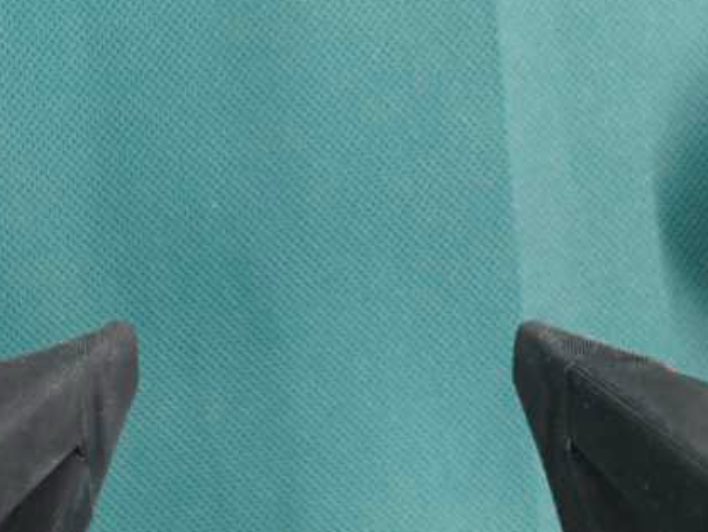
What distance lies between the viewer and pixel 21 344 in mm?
208

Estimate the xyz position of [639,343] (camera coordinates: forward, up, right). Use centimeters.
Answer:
(21.7, -1.5, 5.6)

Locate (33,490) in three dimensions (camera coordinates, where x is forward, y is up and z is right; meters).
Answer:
(0.136, -0.029, -0.041)

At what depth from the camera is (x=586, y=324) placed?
21.6 cm

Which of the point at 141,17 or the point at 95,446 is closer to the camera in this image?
the point at 95,446

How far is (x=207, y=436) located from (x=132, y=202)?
0.159 feet

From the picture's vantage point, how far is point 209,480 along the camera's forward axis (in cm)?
21.1

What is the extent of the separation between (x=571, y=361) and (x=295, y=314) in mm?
84

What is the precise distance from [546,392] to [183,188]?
92 mm

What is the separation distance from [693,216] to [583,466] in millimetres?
94

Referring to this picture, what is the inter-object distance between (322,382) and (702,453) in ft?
0.384

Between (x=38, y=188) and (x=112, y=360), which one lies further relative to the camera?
(x=38, y=188)

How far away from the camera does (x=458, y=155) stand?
0.214m

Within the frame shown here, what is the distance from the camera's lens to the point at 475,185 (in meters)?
0.215

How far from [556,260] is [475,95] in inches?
1.42

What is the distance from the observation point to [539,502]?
215 mm

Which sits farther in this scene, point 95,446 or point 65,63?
point 65,63

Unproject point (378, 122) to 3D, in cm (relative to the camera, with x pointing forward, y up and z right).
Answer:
(21.3, 2.8, 0.5)

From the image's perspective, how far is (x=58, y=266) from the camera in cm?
20.9

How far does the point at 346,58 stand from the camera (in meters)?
0.213

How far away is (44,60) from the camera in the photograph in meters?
0.209
